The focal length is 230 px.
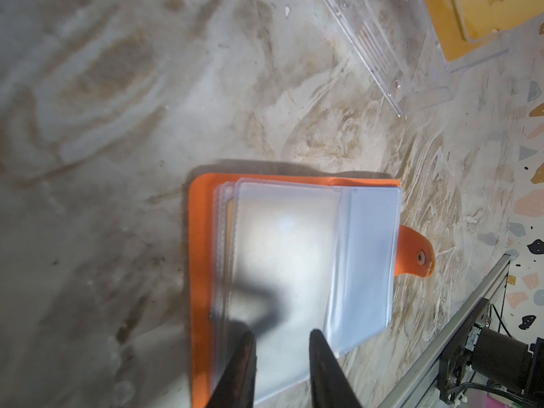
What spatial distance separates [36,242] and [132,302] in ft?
0.100

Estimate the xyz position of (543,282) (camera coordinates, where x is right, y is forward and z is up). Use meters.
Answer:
(0.608, 0.483, -0.164)

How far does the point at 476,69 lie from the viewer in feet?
0.810

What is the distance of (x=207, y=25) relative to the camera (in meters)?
0.085

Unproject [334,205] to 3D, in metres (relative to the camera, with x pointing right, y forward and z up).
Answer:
(0.031, 0.113, -0.001)

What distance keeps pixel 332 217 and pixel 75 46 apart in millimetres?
105

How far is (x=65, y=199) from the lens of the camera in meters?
0.068

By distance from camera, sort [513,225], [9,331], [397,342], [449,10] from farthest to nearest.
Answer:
[513,225], [397,342], [449,10], [9,331]

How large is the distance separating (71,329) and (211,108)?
0.080 metres

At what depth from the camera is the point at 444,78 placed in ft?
0.661

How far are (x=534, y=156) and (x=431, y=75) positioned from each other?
0.523 metres

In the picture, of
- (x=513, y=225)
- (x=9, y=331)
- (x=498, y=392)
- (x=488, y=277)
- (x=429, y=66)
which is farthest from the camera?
(x=513, y=225)

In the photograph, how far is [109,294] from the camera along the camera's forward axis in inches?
2.98

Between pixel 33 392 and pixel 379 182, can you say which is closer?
pixel 33 392

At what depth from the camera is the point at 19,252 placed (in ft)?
0.209

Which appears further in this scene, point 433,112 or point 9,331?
point 433,112

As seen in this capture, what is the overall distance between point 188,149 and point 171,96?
0.054 feet

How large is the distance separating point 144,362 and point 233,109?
0.307ft

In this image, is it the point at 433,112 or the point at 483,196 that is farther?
the point at 483,196

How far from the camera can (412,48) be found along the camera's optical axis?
16.5 cm

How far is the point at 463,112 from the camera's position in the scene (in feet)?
0.783

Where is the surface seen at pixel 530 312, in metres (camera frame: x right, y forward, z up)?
(0.605, 0.502, -0.236)

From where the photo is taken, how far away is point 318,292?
0.376 ft
